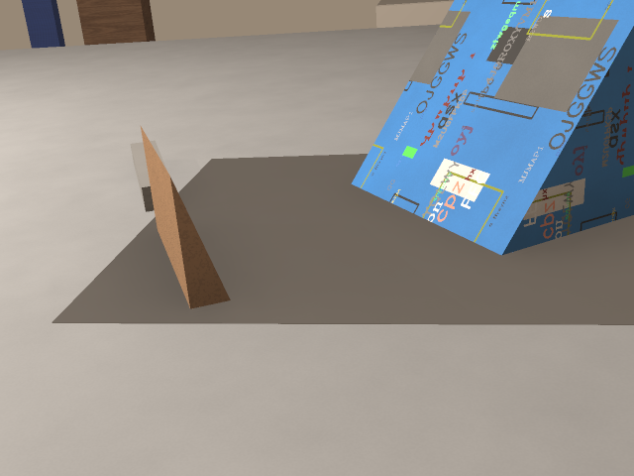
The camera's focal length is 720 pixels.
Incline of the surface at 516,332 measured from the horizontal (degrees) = 0
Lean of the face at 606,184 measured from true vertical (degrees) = 0
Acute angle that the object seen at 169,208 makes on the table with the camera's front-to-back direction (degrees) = 18
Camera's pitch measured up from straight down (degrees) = 68
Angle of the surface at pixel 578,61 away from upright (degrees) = 38
